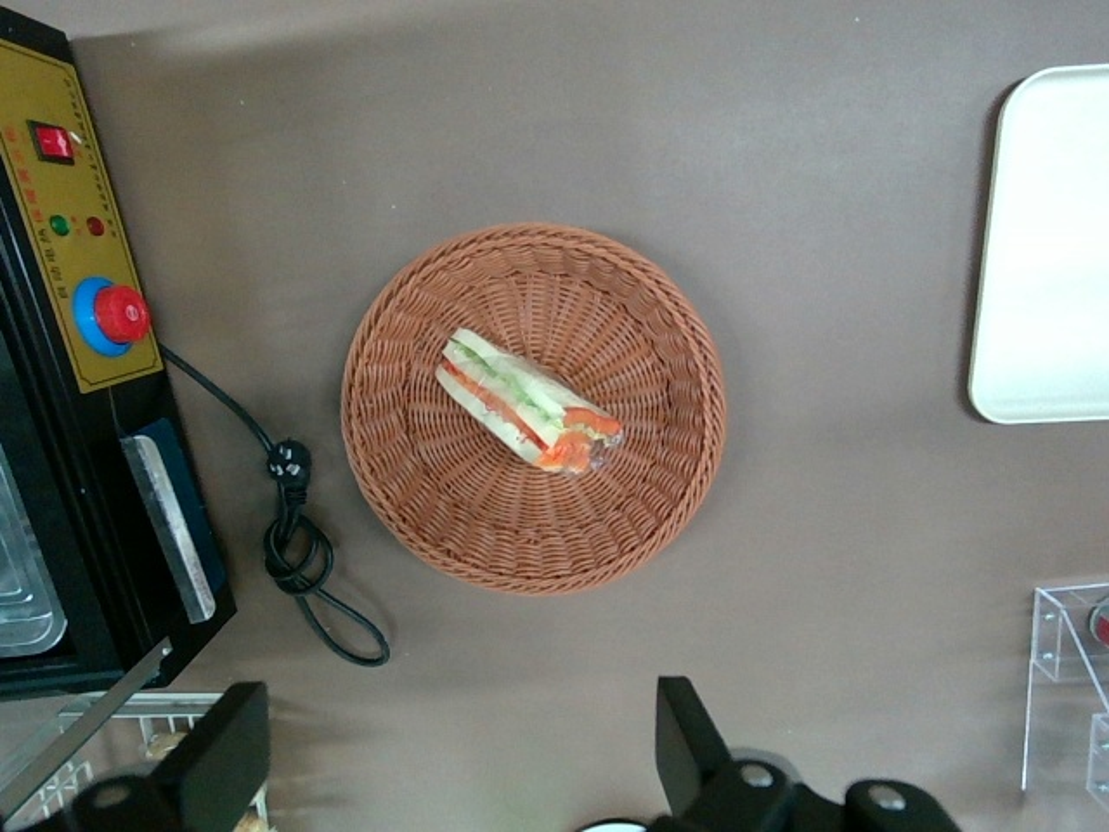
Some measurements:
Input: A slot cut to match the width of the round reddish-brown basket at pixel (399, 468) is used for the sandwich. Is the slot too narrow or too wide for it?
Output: Too wide.
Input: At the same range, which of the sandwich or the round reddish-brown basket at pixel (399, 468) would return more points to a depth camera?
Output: The round reddish-brown basket.
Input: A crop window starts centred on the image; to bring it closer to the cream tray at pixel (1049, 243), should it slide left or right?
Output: Right.
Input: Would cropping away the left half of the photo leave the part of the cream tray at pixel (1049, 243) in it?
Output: Yes.
